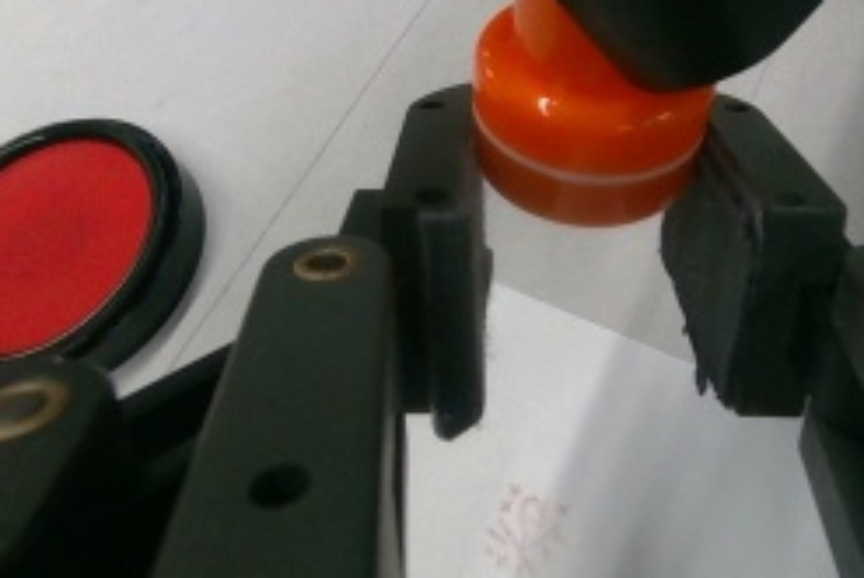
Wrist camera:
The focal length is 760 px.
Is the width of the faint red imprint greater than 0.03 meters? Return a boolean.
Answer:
False
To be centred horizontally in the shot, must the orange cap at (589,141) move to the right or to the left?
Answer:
Left.
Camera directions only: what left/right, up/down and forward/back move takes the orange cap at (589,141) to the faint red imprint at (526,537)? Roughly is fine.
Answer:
Left: 0.01 meters / down: 0.07 meters / forward: 0.05 meters.
